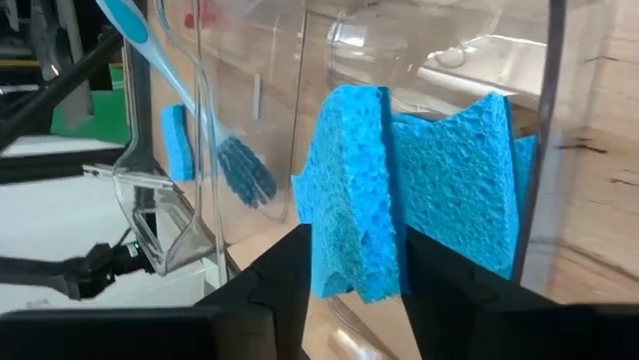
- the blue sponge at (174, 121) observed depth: 0.435 m
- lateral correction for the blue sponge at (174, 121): 0.217 m to the left
